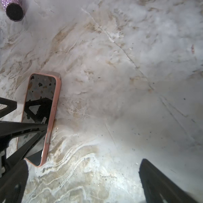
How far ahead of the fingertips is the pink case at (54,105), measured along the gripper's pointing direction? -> 109 millimeters
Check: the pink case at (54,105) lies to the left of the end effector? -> yes
